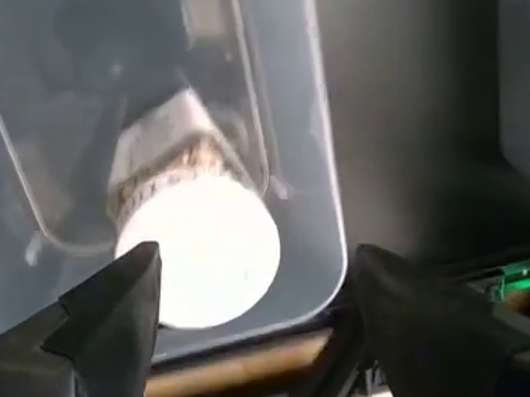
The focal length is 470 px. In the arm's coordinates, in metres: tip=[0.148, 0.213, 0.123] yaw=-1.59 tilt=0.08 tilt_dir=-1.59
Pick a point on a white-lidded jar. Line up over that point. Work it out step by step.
White-lidded jar: at (189, 232)
Going straight down, the gripper lands at: (236, 198)
Error right in the picture ≈ -0.015 m
Error up in the picture ≈ -0.009 m
Picture right, in the arm's axes = (cos(yaw), sin(yaw)) = (cos(-1.59), sin(-1.59)) = (-0.019, -1.000)
Picture up, in the arm's axes = (-sin(yaw), cos(yaw)) = (1.000, -0.019)
Move = error right × picture right + error up × picture up = -0.015 × (-0.019, -1.000) + (-0.009) × (1.000, -0.019) = (-0.009, 0.015) m
Target = tip + move = (0.148, 0.213) + (-0.009, 0.015) = (0.139, 0.228) m
Length of the move = √((-0.009)² + 0.015²) = 0.017 m
Lined up before moving (within 0.02 m)? 0.017 < 0.02, so yes
